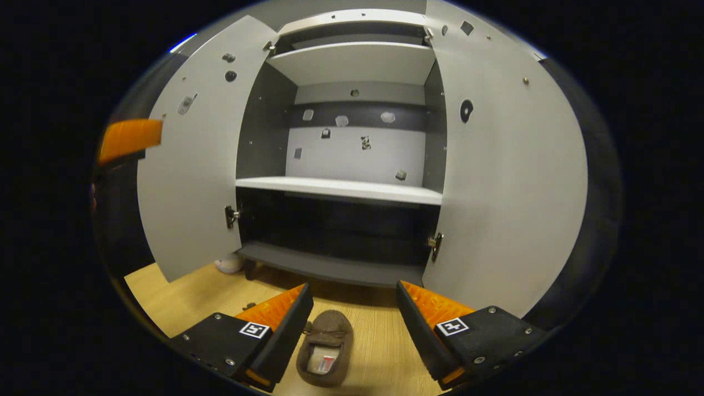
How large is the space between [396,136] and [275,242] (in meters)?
0.529

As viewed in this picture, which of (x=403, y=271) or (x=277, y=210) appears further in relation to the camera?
(x=277, y=210)

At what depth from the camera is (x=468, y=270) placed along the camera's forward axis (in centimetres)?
16.2

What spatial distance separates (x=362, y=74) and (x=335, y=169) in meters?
0.409

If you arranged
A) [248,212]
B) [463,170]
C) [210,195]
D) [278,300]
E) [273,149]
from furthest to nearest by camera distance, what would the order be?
[273,149] → [248,212] → [210,195] → [463,170] → [278,300]

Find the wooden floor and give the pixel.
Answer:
(179, 297)

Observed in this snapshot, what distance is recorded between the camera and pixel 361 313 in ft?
1.095

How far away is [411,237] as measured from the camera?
535mm

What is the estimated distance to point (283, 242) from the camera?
17.38 inches

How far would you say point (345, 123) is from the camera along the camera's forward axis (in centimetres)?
56.0

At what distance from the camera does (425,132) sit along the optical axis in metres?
0.528

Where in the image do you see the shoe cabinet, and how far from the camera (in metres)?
[340, 189], 0.310 metres

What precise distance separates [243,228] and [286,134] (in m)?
0.395

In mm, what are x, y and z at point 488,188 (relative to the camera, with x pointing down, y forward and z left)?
(-13, 148, -148)

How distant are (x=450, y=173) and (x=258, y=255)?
44.3 centimetres

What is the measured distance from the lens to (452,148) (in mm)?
248

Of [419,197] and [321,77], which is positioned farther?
[321,77]

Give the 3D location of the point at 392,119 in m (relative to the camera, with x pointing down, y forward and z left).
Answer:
(-0.305, 0.535, -0.136)

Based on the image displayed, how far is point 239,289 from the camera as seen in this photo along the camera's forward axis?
33.9 cm
